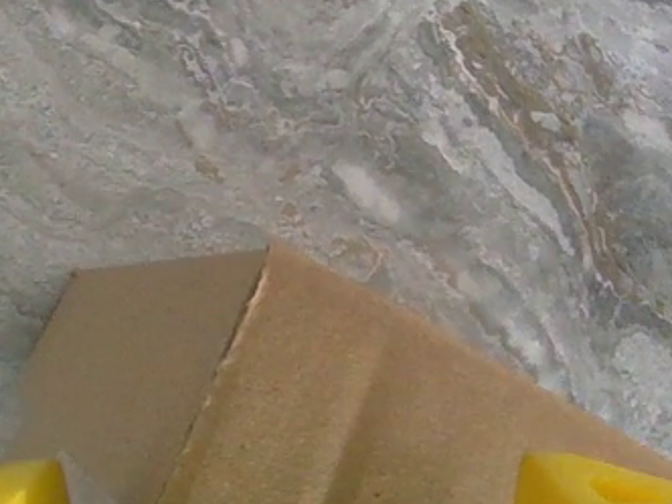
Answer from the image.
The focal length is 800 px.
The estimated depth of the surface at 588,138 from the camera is 35.8 centimeters.
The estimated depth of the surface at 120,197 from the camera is 25.6 centimeters.
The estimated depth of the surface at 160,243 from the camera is 26.1 centimeters.
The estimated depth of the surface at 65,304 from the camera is 23.1 centimeters.
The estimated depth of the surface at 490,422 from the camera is 12.2 centimeters.
